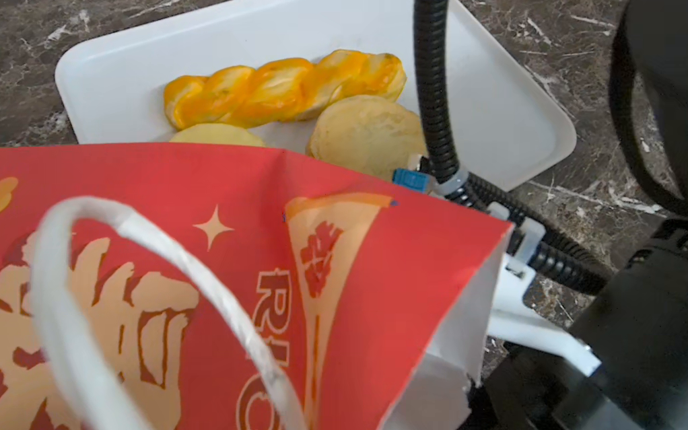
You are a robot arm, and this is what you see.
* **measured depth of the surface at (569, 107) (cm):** 45
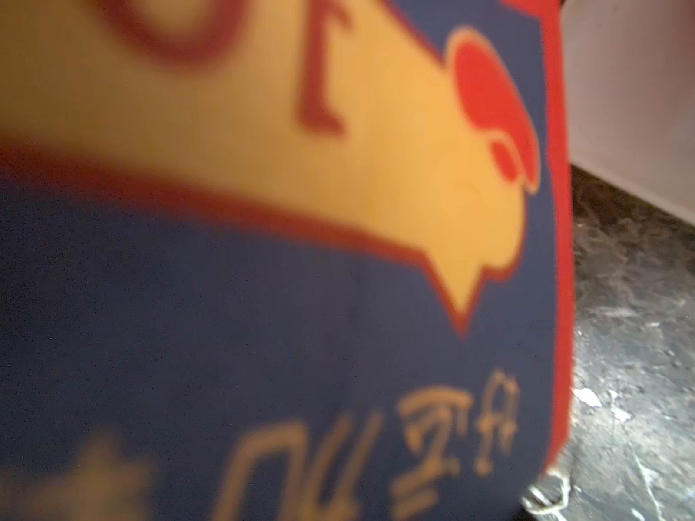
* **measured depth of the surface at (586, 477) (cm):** 14
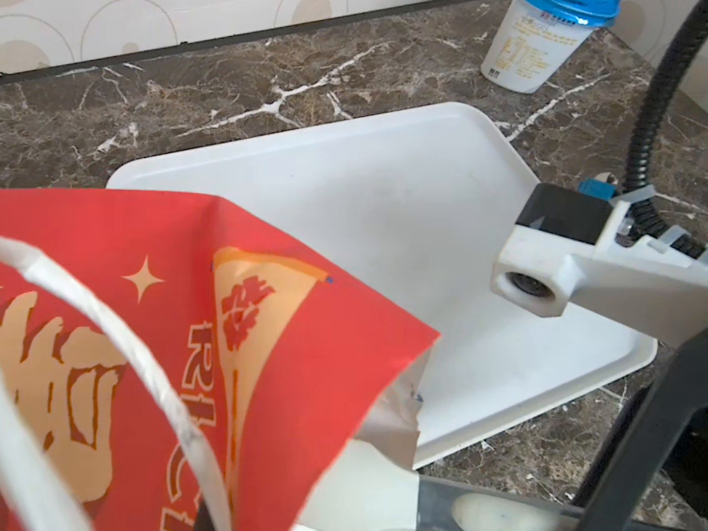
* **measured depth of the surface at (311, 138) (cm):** 45
